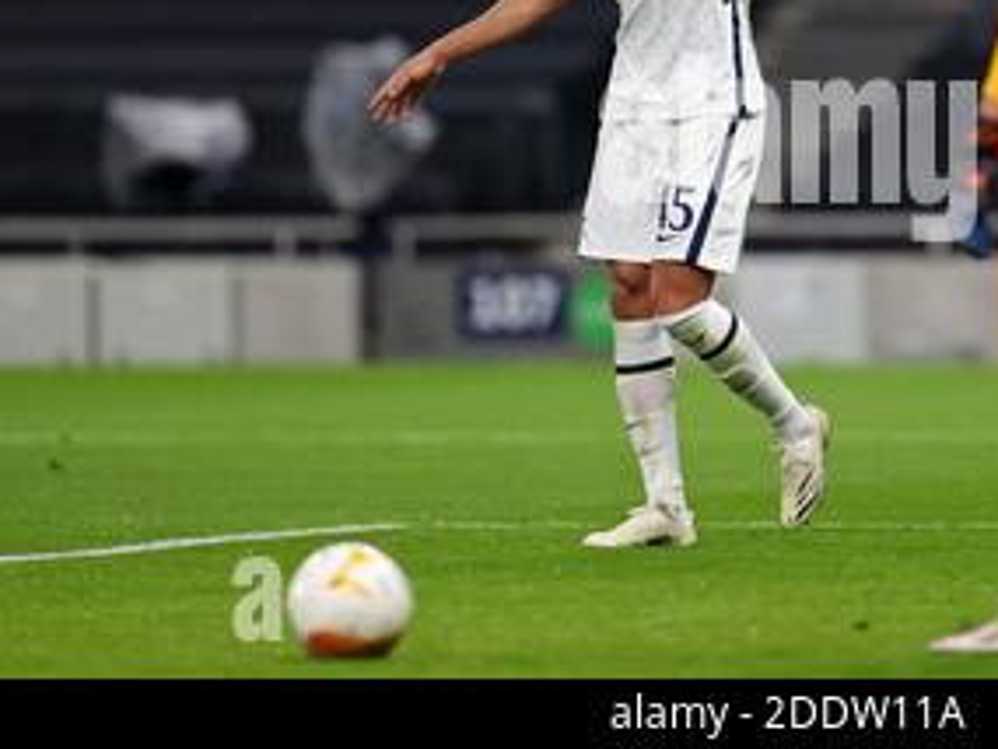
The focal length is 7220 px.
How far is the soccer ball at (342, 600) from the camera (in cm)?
1380.5
